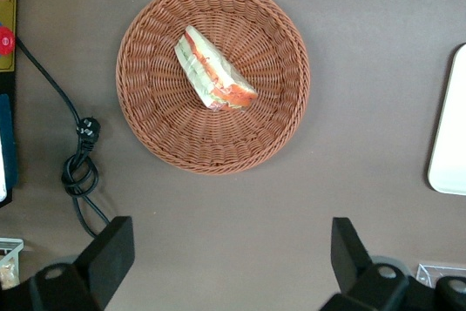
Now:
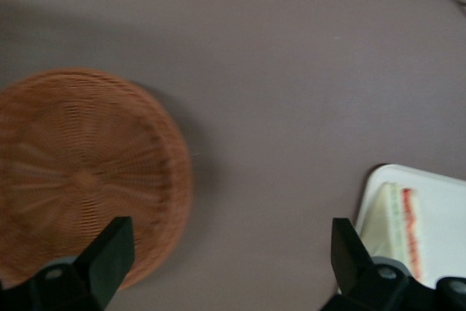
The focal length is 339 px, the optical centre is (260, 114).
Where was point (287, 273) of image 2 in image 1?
[386, 145]
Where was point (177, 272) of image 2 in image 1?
[295, 152]
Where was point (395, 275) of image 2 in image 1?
on the gripper
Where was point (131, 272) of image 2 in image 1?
[266, 149]
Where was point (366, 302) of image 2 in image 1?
on the gripper
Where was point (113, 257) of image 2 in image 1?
on the gripper
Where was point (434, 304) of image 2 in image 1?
on the gripper
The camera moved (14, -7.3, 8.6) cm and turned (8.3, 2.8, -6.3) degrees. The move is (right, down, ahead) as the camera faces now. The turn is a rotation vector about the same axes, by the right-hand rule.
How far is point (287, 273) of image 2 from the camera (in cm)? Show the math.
Match in image 1: (386, 145)
Lens distortion: small
Corrected for the turn = (386, 145) rotated by (-8.3, -2.8, 6.3) degrees = (364, 208)
Disparity in x = 364 - 287 = 77 px
Pixels from centre = 364 - 260 = 104 px
Depth = (focal length * move right - pixels from centre * move ahead) / disparity = (339 * 14 - 104 * 8.6) / 77 = (4746 - 894.4) / 77 = 3851.6 / 77 = 50.0 cm
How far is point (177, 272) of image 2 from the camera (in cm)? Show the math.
Match in image 1: (295, 152)
Lens distortion: small
Corrected for the turn = (295, 152) rotated by (-8.3, -2.8, 6.3) degrees = (272, 205)
Disparity in x = 272 - 177 = 95 px
Pixels from centre = 272 - 260 = 12 px
Depth = (focal length * move right - pixels from centre * move ahead) / disparity = (339 * 14 - 12 * 8.6) / 95 = (4746 - 103.2) / 95 = 4642.8 / 95 = 48.9 cm
